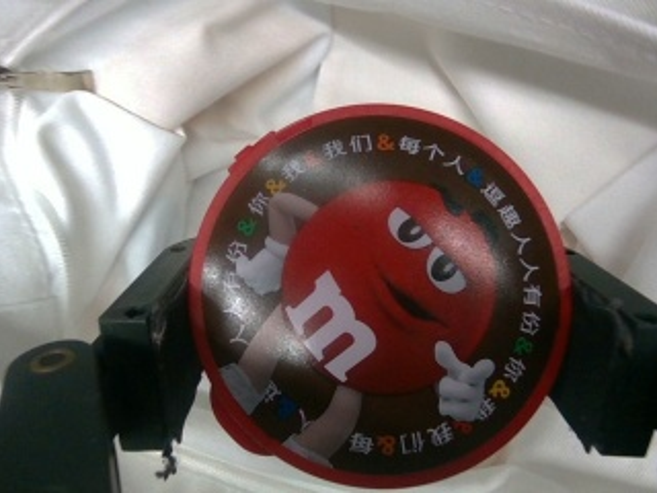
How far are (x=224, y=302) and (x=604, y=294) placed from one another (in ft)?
0.213

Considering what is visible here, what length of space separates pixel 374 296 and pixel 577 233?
146mm

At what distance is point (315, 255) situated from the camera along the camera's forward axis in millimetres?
81

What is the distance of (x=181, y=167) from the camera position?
0.202 metres

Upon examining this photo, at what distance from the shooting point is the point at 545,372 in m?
0.079

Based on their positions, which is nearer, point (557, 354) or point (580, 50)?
point (557, 354)

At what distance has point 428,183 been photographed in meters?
0.081

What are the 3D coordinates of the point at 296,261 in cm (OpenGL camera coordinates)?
(-0.6, -0.3, -8.1)

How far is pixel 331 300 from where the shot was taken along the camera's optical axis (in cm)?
8.0

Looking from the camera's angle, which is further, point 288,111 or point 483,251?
point 288,111

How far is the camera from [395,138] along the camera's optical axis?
0.080 meters

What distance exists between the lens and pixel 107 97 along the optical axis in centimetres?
17.8

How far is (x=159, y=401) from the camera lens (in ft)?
0.231

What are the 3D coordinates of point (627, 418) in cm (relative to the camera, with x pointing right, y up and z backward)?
(4.7, -2.7, -7.1)

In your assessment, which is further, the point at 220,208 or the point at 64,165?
the point at 64,165

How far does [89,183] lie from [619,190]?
0.206 m

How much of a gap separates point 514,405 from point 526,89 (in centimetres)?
14.9

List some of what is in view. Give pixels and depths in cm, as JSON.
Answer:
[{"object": "white cloth bag", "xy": [70, 175], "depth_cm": 16.1}, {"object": "round red-rimmed candy tin", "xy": [380, 319], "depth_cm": 8.0}]
